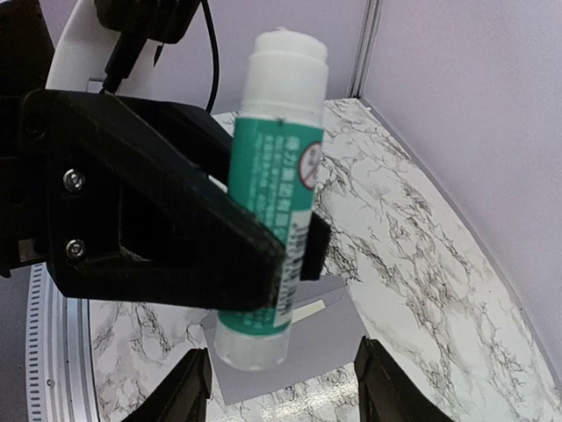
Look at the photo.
In a depth map from this camera where larger values mean farther, would the envelope have a larger value than the green-and-white tube?
A) yes
B) no
Answer: A)
If your eyes travel down the frame, which of the green-and-white tube or the envelope is the final one they meet?
A) the envelope
B) the green-and-white tube
Answer: A)
If I slice the image with a vertical cut through the gripper, which piece, right or left, would contain the envelope?
A) left
B) right
Answer: B)
To touch the envelope, would the camera have to travel farther than the green-and-white tube is from it?
A) yes
B) no
Answer: A)
